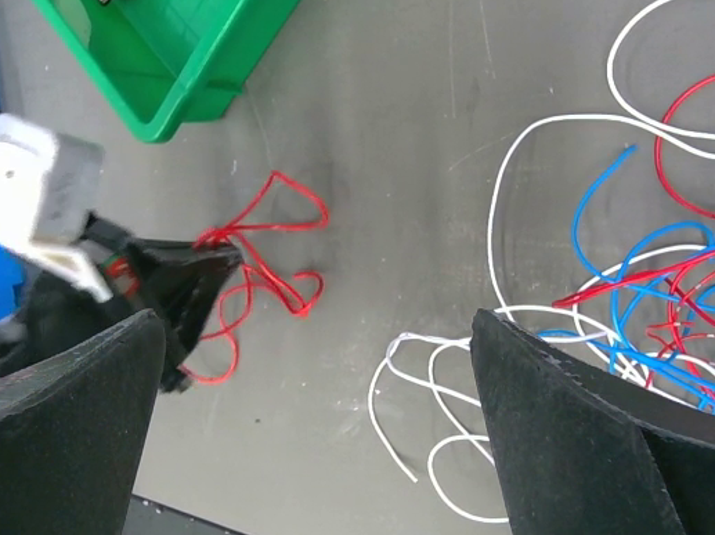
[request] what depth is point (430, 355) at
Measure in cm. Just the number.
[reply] 31.9
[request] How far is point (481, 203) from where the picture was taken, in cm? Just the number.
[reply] 28.9
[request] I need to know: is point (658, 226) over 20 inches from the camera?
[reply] No.
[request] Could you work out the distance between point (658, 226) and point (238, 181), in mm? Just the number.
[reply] 247
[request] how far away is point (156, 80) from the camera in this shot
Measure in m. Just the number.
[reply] 0.350
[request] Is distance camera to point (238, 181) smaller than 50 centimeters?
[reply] Yes.
